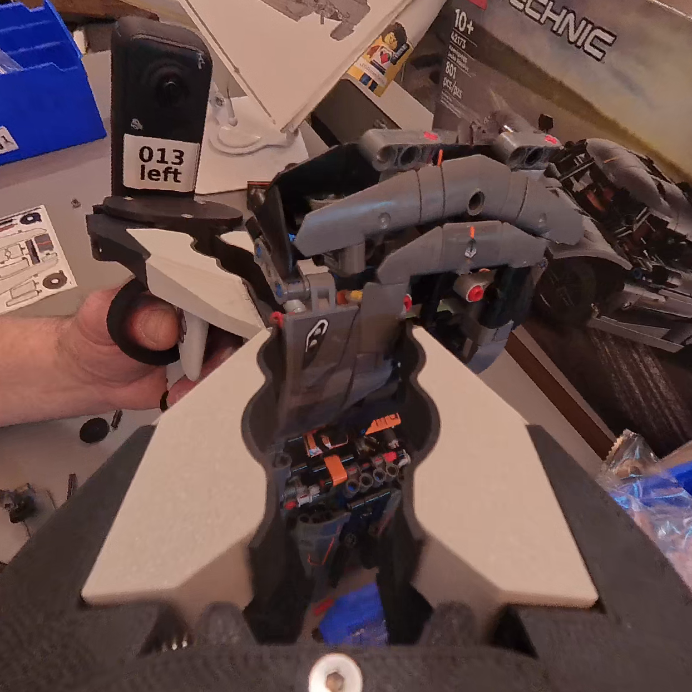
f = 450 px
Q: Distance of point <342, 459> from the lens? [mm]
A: 159 mm
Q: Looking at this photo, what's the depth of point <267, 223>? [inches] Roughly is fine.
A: 5 in
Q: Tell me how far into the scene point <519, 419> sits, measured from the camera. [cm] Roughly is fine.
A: 9 cm
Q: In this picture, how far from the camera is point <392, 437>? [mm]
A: 166 mm
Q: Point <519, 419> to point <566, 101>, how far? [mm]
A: 328 mm
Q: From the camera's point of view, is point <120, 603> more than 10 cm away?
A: no
